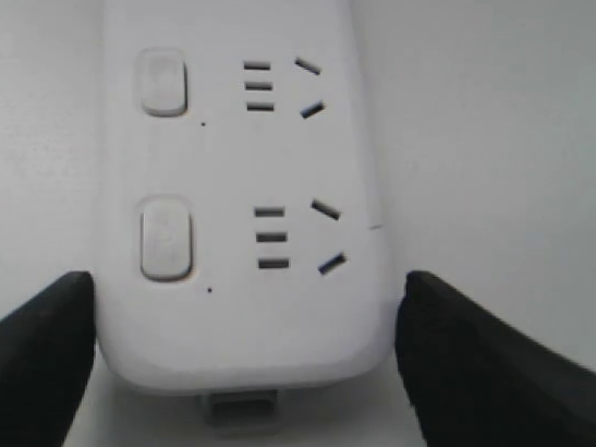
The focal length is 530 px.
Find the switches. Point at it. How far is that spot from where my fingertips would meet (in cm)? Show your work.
Where the fingertips would meet: at (253, 332), depth ≈ 12.0 cm
Switches: at (167, 239), depth ≈ 12.4 cm
Forward = object depth - fingertip depth = 12.4 - 12.0 = 0.4 cm
Right of the fingertips ≈ -2.0 cm
Down from the fingertips ≈ -2.0 cm
Total distance = √(forward² + right² + down²) = √(0.4² + (-2.0)² + (-2.0)²) = 2.9 cm
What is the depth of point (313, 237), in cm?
12.9
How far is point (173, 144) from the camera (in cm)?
13.4
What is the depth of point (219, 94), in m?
0.141
